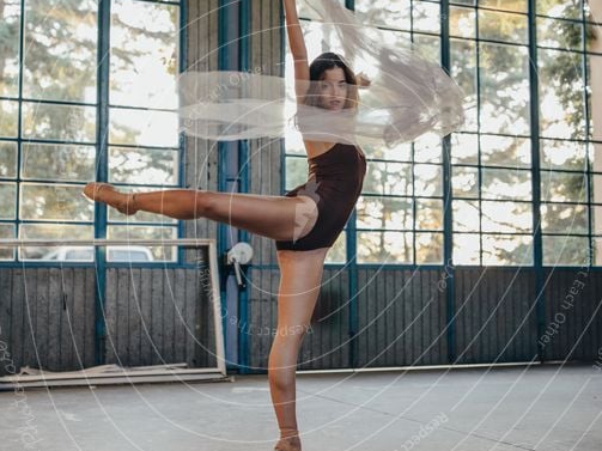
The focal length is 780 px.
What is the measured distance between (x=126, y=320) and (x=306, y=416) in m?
3.07

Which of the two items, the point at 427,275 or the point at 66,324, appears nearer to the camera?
the point at 66,324

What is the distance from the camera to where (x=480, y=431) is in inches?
175

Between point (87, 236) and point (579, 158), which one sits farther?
point (579, 158)

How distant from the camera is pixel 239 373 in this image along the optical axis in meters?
7.81

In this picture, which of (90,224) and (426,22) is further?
(426,22)

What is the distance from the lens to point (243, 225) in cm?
281

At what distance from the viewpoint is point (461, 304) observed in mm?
9089

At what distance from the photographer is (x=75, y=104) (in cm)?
774

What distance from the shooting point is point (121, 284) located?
301 inches

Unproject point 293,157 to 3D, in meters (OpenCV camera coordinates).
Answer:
(-0.08, -0.74, 8.53)

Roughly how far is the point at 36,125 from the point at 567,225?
638 centimetres

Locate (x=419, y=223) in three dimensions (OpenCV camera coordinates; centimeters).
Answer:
(136, -3, 895)

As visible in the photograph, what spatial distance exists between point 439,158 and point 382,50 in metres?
5.53

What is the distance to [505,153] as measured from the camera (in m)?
9.52

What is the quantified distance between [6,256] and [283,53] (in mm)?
3494

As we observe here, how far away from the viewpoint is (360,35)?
3801 mm

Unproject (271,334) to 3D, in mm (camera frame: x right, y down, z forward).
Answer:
(-307, 1118, 7994)

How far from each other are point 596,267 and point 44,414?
7200 mm

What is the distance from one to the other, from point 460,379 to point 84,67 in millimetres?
4846

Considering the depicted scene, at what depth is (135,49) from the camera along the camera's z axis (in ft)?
26.1
